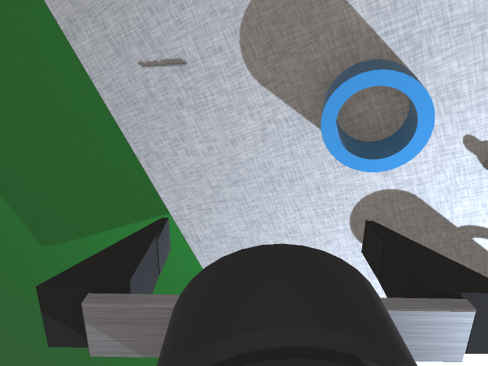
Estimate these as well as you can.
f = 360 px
How far is it from the fingertips to the spot at pixel (191, 194) (cm)? Round it.
Answer: That's about 35 cm.
how far forward must the claw go to be level with the drill bit
Answer in cm. Round it.
Answer: Still 29 cm.
How far must you still advance to be level with the roll of tape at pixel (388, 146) (cm)? Round it.
Answer: Roughly 23 cm.
The drill bit, relative to the gripper: left side or right side?
Answer: It's left for the drill bit.
In the left-right direction, how far is the roll of tape from the fingers (cm)? Round it.
Answer: Just about 14 cm right.
Looking through the gripper camera, what's the vertical distance between the gripper's aim line and the drill bit (cm)? Round it.
Answer: A correction of 7 cm up.
